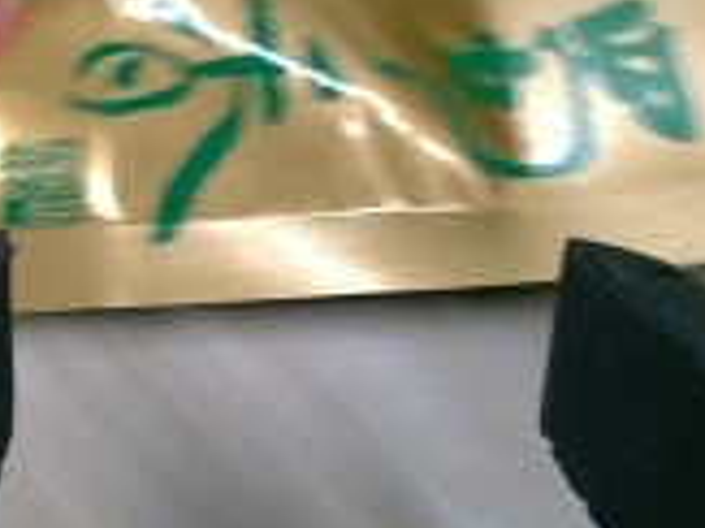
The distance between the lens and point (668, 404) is 84 millimetres.
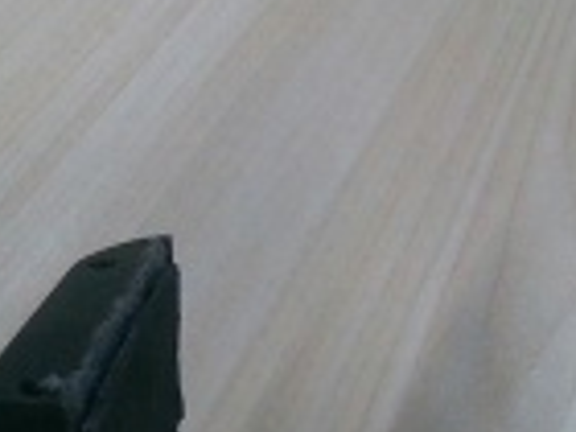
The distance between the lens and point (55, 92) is 158 millimetres.
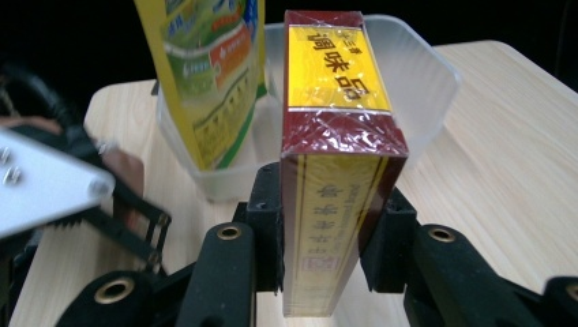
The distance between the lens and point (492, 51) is 443 millimetres.
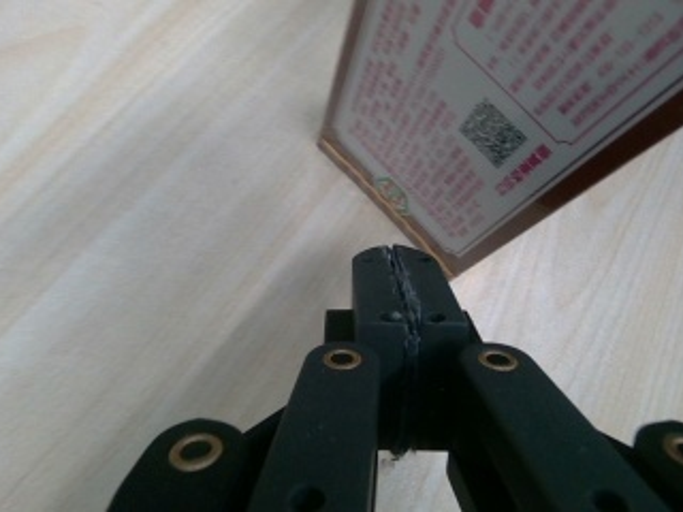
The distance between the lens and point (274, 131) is 145 millimetres.
